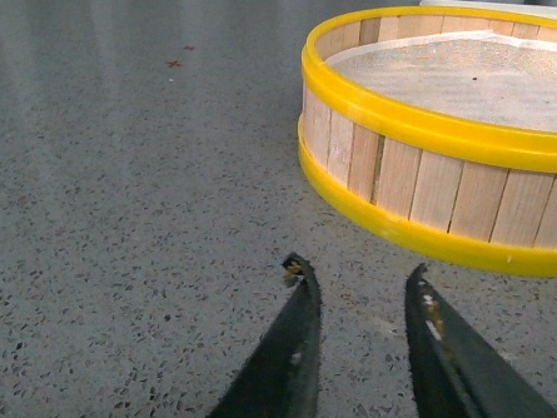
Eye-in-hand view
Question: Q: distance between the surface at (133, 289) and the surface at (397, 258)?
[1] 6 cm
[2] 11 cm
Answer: 2

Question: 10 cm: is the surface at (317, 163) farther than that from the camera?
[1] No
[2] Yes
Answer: 2

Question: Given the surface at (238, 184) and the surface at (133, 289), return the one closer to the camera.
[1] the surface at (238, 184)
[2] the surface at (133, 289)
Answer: 2

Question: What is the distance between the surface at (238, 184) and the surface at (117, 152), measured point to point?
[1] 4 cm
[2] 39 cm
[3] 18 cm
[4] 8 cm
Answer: 4

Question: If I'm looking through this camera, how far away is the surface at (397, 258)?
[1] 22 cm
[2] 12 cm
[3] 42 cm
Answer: 1

